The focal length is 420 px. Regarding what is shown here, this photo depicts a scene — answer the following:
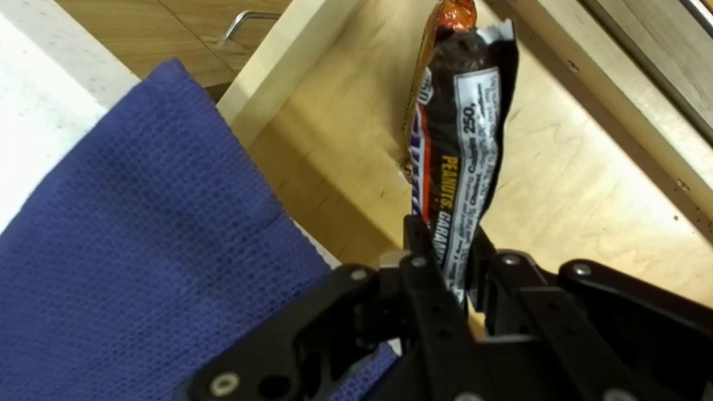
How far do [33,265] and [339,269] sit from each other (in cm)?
18.7

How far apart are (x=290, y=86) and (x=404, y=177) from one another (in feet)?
0.36

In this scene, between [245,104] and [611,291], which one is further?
[245,104]

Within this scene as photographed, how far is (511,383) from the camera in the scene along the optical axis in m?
0.08

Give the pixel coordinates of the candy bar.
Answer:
(462,145)

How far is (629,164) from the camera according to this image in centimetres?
29.0

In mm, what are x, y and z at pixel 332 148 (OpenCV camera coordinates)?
(-19, -41, 334)

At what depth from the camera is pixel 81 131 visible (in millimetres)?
189

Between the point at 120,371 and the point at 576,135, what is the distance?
320mm

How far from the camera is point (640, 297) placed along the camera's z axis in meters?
0.11

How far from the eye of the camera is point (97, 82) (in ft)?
0.63

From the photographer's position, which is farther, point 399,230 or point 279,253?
point 399,230

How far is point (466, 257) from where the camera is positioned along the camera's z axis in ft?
0.48

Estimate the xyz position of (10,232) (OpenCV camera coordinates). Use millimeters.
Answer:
(-172, 16, 215)

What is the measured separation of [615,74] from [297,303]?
0.18 metres

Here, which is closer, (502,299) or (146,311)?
(502,299)

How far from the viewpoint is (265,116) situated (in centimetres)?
31.3

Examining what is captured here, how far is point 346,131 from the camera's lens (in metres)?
0.33
